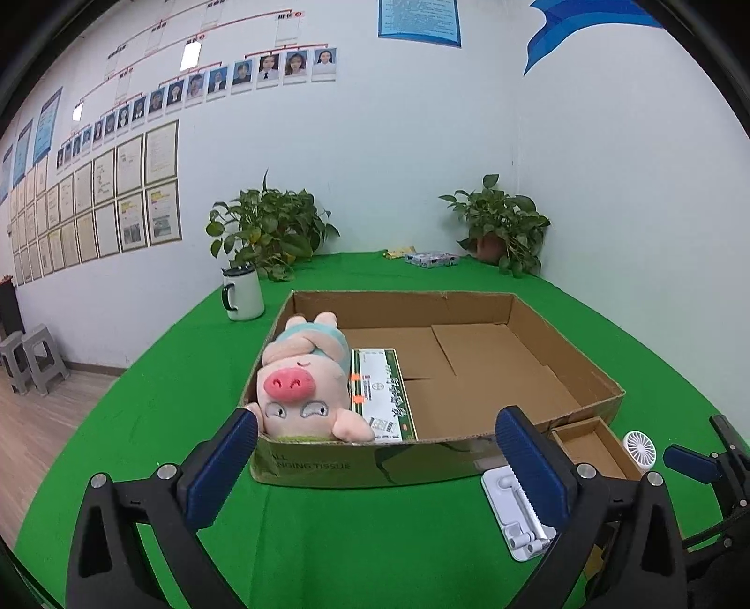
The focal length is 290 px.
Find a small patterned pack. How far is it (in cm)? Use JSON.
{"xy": [431, 259], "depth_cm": 104.3}
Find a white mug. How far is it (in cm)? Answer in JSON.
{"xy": [243, 293], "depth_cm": 61.5}
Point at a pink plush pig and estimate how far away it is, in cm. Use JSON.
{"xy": [305, 380], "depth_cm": 26.6}
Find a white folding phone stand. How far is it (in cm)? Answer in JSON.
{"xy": [513, 513], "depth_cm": 21.2}
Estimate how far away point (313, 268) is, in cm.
101.8
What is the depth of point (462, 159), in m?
1.087
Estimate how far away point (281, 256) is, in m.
1.000
